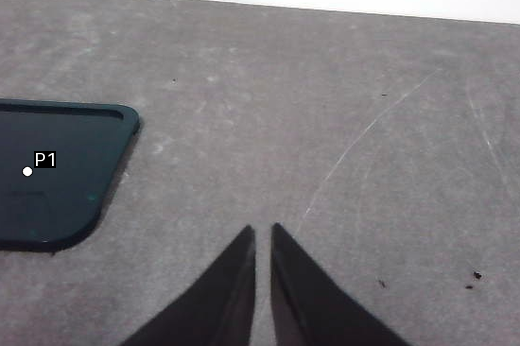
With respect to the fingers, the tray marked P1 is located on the left.
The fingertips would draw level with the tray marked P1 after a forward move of 0.174 m.
